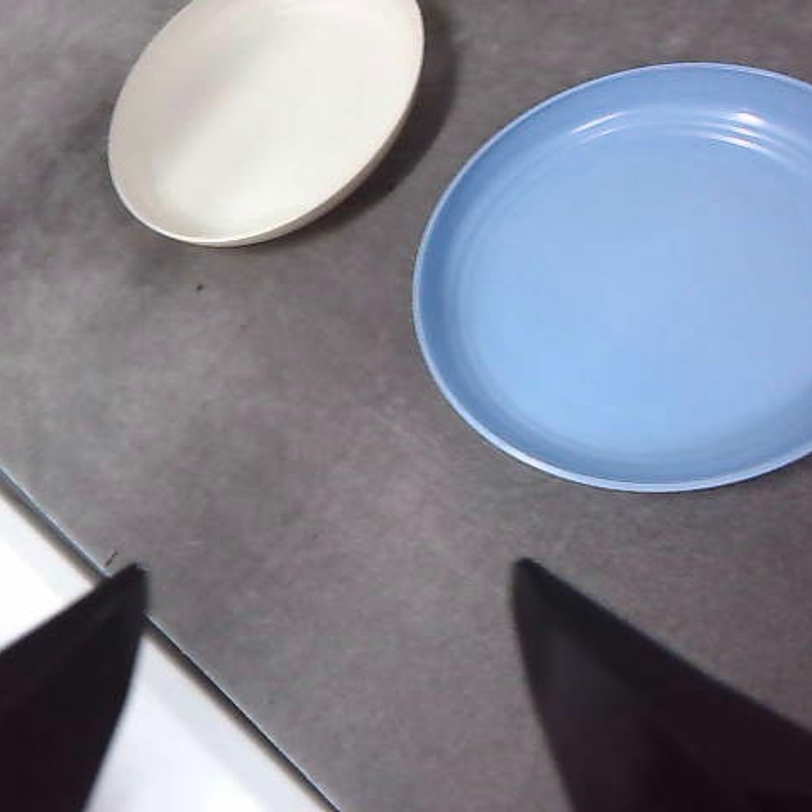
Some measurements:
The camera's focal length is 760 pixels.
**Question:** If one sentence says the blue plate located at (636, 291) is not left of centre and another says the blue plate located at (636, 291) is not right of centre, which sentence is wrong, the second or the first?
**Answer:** The second.

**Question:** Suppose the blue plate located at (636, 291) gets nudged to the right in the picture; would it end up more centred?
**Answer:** No.

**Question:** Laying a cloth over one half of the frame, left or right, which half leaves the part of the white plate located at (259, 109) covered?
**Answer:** Left.

